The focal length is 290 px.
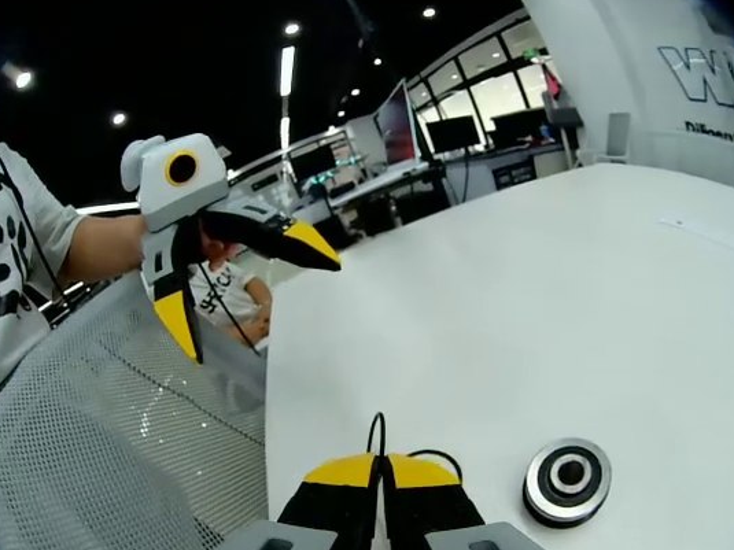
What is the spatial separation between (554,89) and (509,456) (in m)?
2.39

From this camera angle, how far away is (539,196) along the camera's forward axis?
0.53 metres

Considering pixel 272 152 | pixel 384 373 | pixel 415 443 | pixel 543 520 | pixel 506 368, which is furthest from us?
pixel 272 152

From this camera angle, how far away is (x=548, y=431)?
11.9 cm

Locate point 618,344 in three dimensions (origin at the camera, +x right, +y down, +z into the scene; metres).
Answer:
(0.176, 0.043, 0.143)

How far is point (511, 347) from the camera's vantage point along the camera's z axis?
0.630 feet

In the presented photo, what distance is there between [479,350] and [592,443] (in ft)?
0.39

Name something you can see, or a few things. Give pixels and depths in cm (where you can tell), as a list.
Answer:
- wheel (568,482): 7.5 cm
- rings (545,499)

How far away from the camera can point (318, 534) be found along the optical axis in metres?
0.04

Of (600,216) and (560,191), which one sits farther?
(560,191)

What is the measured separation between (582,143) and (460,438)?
2247 mm

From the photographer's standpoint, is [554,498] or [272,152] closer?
[554,498]

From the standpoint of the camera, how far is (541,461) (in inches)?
3.60

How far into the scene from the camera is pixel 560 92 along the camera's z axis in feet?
4.80

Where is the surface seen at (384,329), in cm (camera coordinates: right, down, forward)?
(1.7, 5.3, 27.9)

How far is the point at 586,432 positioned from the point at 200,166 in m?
0.31

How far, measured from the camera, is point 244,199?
0.741ft

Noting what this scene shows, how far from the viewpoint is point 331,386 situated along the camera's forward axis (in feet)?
0.75
